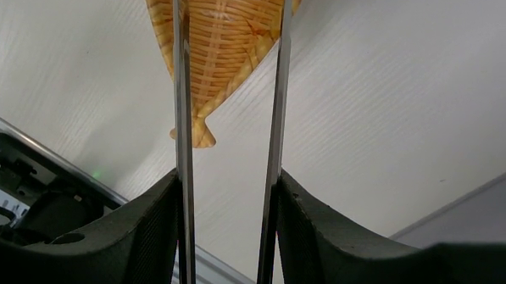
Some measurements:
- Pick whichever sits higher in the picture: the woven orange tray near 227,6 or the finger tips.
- the woven orange tray near 227,6
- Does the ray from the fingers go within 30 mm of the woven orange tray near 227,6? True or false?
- true
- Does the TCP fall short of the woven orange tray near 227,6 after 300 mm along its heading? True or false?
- false
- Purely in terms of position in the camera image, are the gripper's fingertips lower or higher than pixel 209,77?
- lower
